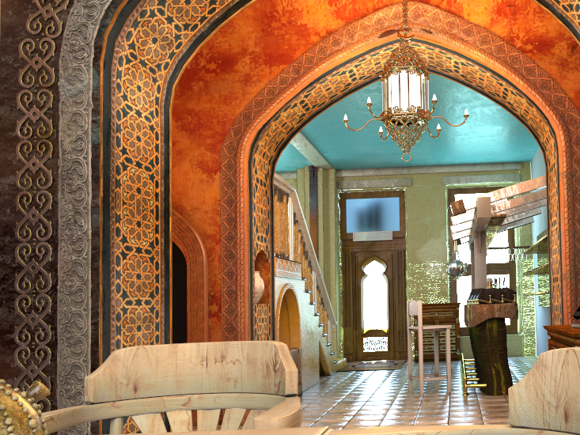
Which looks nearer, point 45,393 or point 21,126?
point 45,393

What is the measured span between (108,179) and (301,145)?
8518 mm

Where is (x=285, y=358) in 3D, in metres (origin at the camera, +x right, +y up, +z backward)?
(-0.01, -0.43, -2.08)

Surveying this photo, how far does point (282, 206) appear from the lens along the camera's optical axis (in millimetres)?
10085

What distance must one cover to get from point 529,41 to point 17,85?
17.0ft

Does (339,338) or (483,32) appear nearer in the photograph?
(483,32)

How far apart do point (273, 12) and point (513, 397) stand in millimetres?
7349

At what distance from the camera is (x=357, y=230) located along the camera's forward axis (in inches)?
620

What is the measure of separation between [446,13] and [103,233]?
4675 mm

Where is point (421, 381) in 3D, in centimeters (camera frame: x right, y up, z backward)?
(182, -228, -911)

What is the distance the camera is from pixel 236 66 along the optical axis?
8.28 metres

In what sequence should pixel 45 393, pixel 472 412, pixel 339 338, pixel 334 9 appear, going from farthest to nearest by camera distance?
1. pixel 339 338
2. pixel 334 9
3. pixel 472 412
4. pixel 45 393

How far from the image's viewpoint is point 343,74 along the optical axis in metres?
8.40

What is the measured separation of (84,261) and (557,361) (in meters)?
3.99

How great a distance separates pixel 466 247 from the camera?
49.3ft

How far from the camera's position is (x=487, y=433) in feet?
4.28

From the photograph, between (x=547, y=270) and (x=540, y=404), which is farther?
(x=547, y=270)

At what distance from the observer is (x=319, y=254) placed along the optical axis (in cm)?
1515

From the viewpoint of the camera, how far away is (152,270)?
18.4 ft

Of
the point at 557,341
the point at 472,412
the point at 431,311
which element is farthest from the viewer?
the point at 431,311

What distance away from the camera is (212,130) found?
826cm

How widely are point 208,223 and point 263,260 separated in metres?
1.01

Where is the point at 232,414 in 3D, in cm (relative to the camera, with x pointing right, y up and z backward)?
(-17, -63, -221)
